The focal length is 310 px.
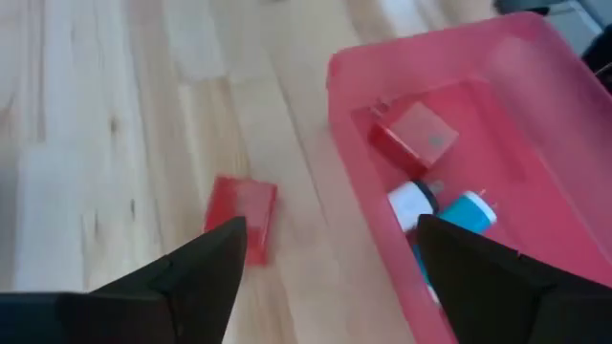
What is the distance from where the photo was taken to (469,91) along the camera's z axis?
29.3 cm

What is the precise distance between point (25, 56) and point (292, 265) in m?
0.306

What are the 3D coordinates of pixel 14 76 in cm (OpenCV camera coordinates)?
(-25.8, -8.7, 27.0)

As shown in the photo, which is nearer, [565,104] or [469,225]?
[469,225]

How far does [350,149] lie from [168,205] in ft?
0.473

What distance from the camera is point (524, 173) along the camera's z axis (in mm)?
264

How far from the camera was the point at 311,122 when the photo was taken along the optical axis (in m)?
0.272

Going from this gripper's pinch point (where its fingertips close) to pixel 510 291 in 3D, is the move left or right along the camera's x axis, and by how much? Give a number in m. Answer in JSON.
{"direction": "right", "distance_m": 0.033}

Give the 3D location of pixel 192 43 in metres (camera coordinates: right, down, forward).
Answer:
(-0.112, -0.128, 0.298)

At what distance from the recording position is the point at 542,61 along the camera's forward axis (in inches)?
9.88

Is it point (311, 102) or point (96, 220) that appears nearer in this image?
point (96, 220)

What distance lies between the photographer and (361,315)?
0.214 meters

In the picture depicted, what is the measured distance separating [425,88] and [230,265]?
0.844 ft

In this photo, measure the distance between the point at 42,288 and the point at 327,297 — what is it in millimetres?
193

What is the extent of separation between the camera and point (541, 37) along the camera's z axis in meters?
0.244

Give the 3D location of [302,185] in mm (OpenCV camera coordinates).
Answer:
(-4, 8, 248)

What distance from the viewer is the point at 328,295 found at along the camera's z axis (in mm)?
217

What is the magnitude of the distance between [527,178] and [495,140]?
0.133 ft

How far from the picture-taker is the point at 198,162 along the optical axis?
25.0cm

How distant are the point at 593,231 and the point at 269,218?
0.258 meters

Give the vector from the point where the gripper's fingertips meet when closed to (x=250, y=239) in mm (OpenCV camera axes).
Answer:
(-48, 23, 92)

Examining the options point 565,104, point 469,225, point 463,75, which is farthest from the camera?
point 463,75

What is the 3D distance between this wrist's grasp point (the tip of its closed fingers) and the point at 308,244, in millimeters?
126

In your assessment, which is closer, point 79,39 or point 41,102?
point 41,102

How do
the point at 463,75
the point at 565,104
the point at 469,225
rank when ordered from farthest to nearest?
1. the point at 463,75
2. the point at 565,104
3. the point at 469,225

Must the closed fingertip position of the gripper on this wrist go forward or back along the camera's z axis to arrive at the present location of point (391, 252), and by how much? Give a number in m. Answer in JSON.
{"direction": "forward", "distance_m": 0.098}

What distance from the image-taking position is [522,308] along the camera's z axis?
62 mm
